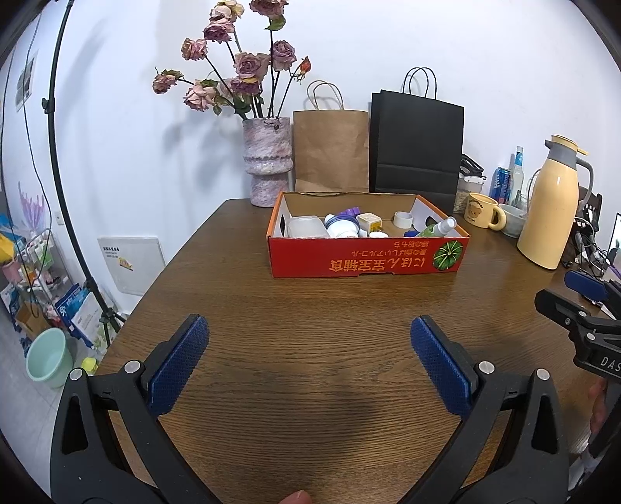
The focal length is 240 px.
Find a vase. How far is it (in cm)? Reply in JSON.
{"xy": [268, 151], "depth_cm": 54.1}
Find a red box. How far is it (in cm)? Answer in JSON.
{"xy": [294, 258], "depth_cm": 33.6}
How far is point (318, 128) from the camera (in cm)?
58.0
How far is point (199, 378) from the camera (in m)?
0.200
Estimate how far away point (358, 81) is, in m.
0.549
